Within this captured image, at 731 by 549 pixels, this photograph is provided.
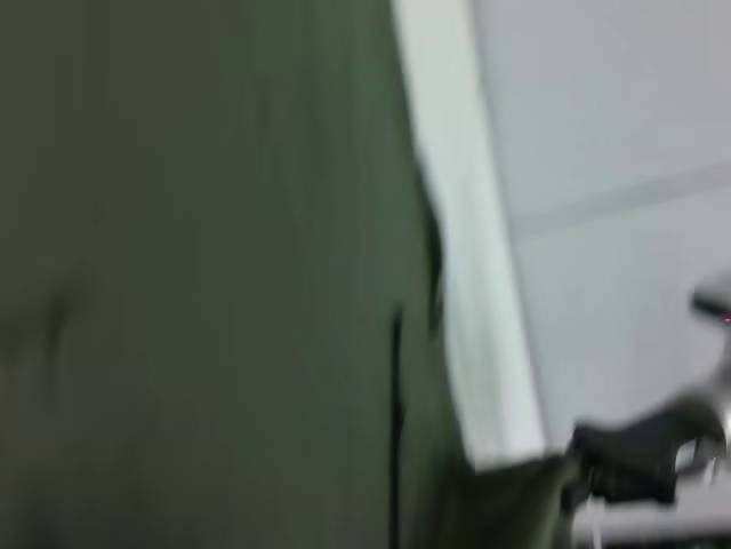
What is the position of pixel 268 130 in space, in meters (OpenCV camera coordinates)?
(-0.048, -0.081, 0.381)

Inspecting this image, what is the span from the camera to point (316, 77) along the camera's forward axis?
452mm

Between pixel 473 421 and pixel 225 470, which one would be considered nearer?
pixel 225 470

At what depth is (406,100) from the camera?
625mm

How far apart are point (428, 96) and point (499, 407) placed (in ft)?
1.118

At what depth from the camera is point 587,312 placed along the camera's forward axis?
3.068 feet

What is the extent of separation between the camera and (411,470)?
0.478 m

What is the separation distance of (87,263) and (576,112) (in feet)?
2.732

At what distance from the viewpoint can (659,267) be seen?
89.5cm

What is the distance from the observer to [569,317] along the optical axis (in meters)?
0.945

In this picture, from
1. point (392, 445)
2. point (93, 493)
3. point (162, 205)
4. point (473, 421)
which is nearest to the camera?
point (93, 493)

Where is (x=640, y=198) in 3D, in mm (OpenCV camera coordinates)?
(365, -104, 908)

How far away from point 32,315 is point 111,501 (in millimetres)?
67

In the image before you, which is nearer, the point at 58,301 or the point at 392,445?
the point at 58,301

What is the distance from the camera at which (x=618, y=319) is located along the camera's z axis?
3.011 feet

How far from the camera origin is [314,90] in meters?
0.444

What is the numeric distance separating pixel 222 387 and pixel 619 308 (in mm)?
736
